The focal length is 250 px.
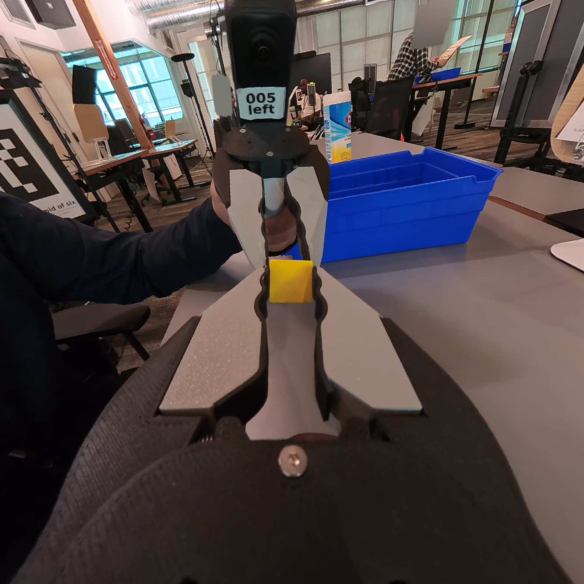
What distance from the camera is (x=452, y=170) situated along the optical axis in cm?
40.0

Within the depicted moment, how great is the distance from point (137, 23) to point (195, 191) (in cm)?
306.4

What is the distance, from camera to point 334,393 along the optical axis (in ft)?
0.228

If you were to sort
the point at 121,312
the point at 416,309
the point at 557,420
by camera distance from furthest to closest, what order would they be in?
the point at 121,312
the point at 416,309
the point at 557,420

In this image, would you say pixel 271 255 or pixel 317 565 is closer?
pixel 317 565

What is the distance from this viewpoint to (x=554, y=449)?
0.163 meters

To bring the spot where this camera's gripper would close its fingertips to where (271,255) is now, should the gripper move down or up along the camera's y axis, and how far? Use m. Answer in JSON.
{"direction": "up", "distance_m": 0.028}

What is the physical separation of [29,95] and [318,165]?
471.8cm

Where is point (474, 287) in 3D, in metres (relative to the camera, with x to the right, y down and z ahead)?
(0.220, -0.006, 0.295)

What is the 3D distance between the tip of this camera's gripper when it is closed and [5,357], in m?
0.372

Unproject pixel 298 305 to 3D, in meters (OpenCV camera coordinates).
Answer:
(0.009, 0.018, 0.322)

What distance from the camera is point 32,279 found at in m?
0.348

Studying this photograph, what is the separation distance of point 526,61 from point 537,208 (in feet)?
2.311

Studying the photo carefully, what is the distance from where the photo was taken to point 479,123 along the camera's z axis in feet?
15.112

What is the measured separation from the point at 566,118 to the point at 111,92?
6.542 m

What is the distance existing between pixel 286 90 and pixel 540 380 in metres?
0.312

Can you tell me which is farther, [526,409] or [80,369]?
[80,369]

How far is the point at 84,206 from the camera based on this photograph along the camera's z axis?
0.703 m

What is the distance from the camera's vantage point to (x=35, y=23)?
364.5 cm

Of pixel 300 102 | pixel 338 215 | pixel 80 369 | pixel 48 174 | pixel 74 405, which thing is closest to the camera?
pixel 338 215

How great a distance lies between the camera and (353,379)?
0.231 feet

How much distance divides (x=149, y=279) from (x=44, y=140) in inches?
22.12

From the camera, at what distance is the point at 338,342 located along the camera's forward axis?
0.273ft

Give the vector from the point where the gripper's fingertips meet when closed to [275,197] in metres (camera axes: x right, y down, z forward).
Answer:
(-0.015, -0.073, 0.075)

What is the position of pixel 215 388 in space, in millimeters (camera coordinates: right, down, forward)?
(-21, 27, 68)

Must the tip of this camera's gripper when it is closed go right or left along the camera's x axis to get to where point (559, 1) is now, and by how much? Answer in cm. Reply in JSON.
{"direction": "right", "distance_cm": 70.0}

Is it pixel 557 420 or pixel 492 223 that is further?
pixel 492 223
